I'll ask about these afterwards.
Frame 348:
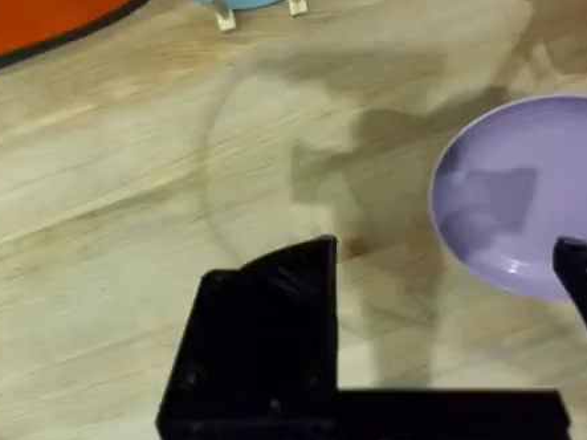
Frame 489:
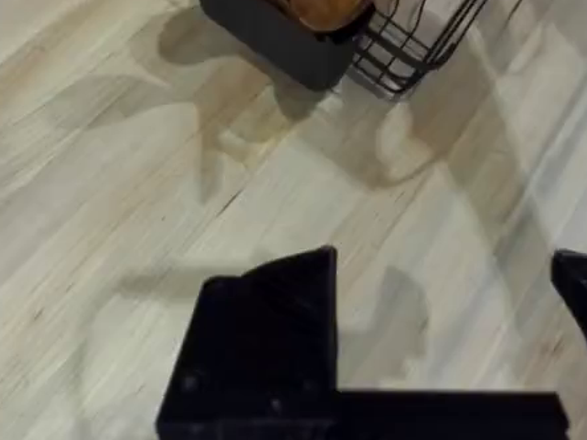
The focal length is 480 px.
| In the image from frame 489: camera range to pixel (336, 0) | 28.1 cm |
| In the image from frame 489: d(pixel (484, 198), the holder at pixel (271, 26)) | 26.7 cm |
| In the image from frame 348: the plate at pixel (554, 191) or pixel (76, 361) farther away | pixel (76, 361) |
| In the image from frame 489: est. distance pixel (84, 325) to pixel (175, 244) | 9.5 cm |
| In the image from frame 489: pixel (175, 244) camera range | 42.9 cm |
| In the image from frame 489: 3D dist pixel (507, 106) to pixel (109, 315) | 44.4 cm |
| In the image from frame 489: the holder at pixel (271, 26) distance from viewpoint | 39.2 cm |
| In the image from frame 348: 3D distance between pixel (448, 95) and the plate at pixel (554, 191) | 16.4 cm |
